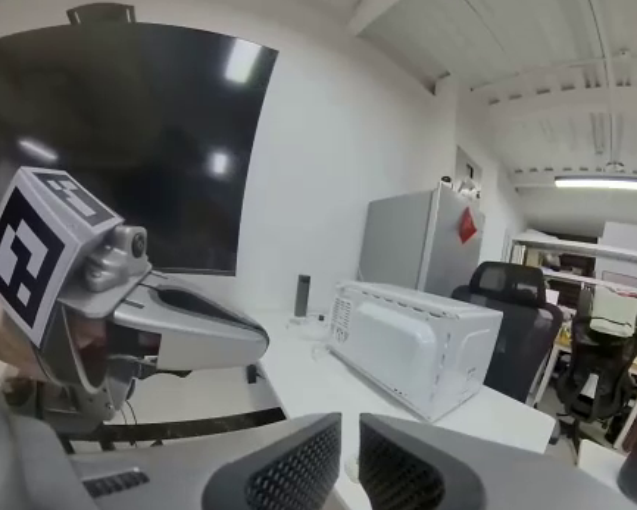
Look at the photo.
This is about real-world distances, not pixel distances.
Operator: Length of the straight line joining the point at (259, 222) and the point at (314, 250)?
Robot: 0.340 m
Operator: For the point at (314, 250) and the point at (331, 363), which is farther from the camera?
Robot: the point at (314, 250)
Operator: Quick one: depth of the point at (218, 315)?
Robot: 0.152 m
Operator: Distance from camera to the point at (369, 222): does it exceed 0.6 m?
Robot: yep
